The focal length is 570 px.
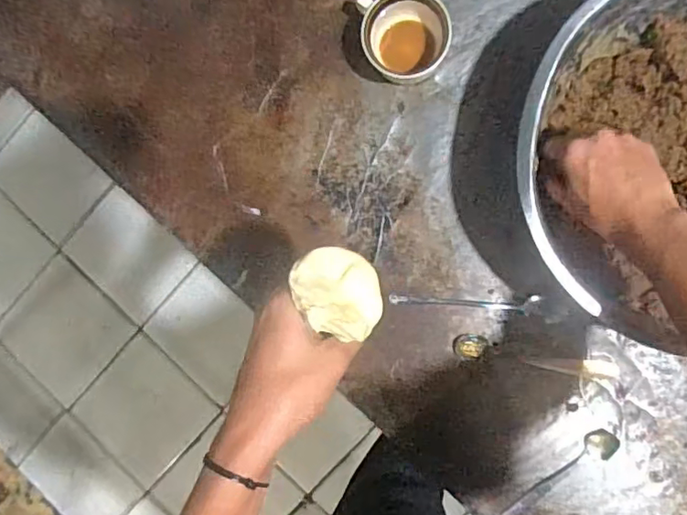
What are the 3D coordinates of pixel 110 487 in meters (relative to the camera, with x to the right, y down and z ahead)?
(-0.626, 0.616, 1.572)

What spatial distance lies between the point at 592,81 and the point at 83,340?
1.394 m

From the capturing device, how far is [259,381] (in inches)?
15.18

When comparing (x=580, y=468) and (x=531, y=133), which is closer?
(x=531, y=133)

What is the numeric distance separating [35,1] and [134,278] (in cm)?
88.2

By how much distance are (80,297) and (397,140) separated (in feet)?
3.875

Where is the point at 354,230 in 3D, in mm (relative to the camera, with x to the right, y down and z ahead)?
(13, -31, 653)

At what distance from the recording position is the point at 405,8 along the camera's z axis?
24.83 inches

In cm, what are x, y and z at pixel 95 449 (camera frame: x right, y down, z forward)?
(-66.3, 51.4, 156.5)

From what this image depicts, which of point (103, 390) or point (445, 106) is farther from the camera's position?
point (103, 390)

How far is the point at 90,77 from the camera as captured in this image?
0.688 m

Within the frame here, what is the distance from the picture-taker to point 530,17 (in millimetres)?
621

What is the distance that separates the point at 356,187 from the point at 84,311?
3.732ft

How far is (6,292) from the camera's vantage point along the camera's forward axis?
166.2 cm

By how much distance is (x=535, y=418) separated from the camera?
24.80 inches

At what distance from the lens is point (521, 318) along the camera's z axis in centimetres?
62.3

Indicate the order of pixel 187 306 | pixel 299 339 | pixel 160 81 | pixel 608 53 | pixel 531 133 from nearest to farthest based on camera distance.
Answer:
1. pixel 299 339
2. pixel 531 133
3. pixel 608 53
4. pixel 160 81
5. pixel 187 306

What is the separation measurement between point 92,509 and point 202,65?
1.371 meters

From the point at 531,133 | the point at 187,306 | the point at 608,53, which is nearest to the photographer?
the point at 531,133

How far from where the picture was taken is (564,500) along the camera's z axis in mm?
629

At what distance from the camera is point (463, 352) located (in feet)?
2.089

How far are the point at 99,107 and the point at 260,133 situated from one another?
0.201 meters

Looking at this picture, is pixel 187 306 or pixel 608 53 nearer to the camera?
pixel 608 53
